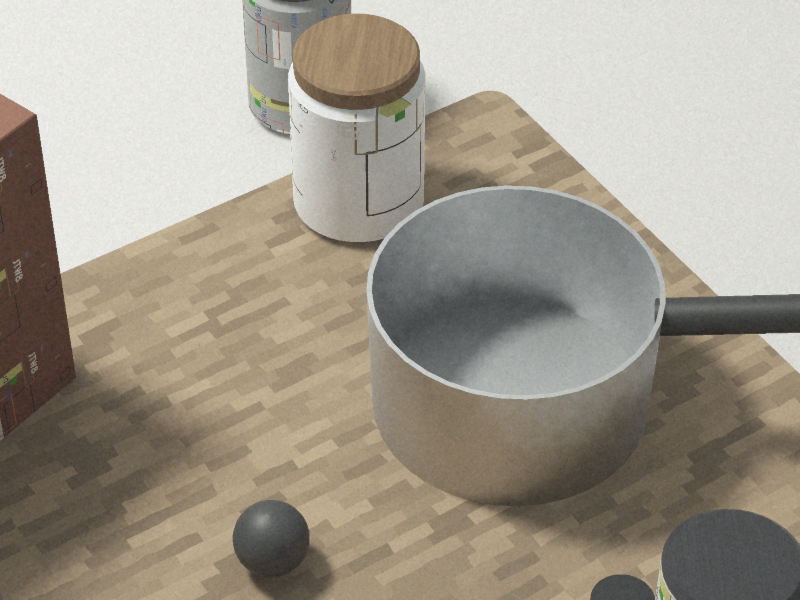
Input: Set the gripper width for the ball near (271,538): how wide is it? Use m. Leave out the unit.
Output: 0.04
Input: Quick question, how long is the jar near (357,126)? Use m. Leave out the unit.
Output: 0.14
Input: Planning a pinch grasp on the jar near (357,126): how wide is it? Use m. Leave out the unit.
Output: 0.08
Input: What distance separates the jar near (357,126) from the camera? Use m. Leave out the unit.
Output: 1.38
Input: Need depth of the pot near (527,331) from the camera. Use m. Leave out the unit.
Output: 1.40
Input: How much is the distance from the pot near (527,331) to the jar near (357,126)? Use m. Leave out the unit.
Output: 0.16
